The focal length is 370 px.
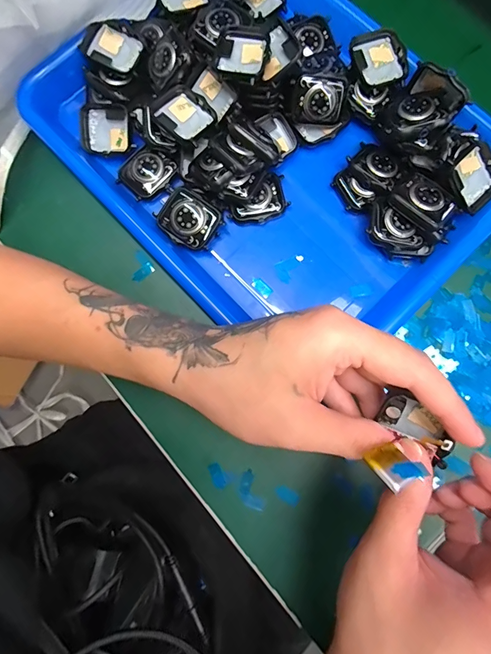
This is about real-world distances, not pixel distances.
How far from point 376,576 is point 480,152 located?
0.27m

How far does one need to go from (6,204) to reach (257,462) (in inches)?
10.82

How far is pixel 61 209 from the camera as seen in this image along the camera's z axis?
308 millimetres

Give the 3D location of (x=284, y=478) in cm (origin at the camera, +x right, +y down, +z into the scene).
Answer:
(2.8, 10.6, 27.9)

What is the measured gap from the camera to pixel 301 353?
0.17 meters

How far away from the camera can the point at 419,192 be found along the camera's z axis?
0.25m

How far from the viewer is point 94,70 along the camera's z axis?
0.926 feet

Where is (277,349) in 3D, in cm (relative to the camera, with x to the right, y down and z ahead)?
(1.5, 0.9, 17.4)

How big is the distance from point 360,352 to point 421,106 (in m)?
0.20

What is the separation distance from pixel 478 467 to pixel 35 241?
0.34 meters

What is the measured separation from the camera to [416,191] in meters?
0.25

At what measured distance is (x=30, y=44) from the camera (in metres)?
0.26

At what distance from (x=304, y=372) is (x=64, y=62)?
30.9 centimetres

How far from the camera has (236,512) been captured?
276 millimetres

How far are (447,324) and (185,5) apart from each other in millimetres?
326

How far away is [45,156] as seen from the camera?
293mm

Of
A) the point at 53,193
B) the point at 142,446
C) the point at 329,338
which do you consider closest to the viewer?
the point at 329,338

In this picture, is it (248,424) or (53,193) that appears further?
(53,193)

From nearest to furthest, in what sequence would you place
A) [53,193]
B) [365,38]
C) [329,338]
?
[329,338]
[365,38]
[53,193]

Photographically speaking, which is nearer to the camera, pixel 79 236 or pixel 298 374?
pixel 298 374

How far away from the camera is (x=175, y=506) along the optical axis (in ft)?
1.24

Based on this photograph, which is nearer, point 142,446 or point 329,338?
point 329,338

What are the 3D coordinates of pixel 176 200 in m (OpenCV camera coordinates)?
(-0.051, -0.095, 0.272)
